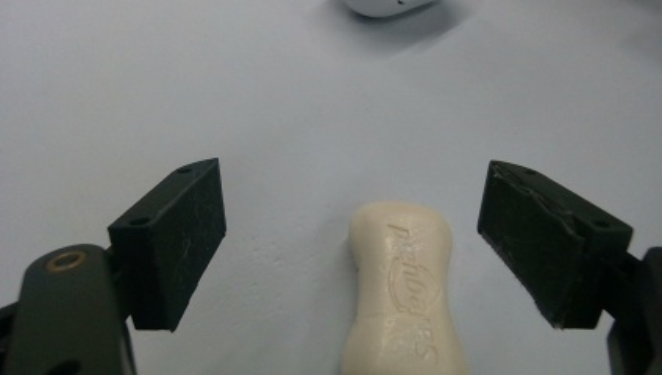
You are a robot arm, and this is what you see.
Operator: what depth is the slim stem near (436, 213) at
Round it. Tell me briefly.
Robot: This image doesn't seem to have a slim stem in it.
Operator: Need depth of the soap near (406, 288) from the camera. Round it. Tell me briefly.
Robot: Somewhere near 14 cm.
